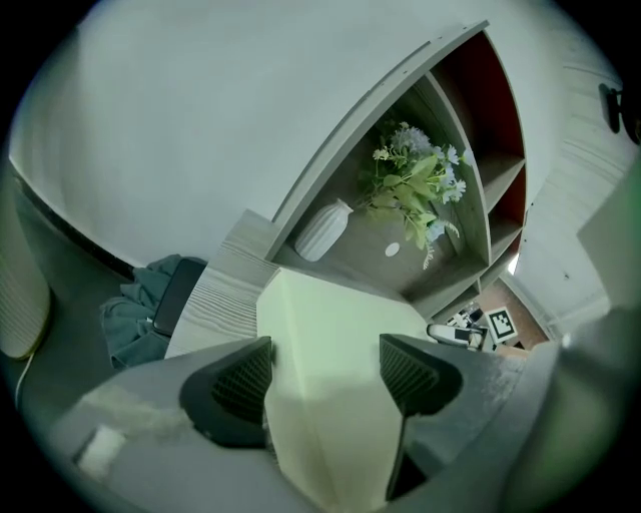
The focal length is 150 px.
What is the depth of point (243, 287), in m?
0.160
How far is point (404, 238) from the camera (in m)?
0.408
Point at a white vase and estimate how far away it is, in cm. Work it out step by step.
Location: (328, 224)
Edges: (301, 256), (345, 203)
Apparent span = sqrt((345 - 301)**2 + (256 - 203)**2) = 69 px
Real span ~ 12.6 cm
Distance from the camera = focal length * real span / apparent span = 150 * 12.6 / 69 = 27.4 cm
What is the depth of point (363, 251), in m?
0.407
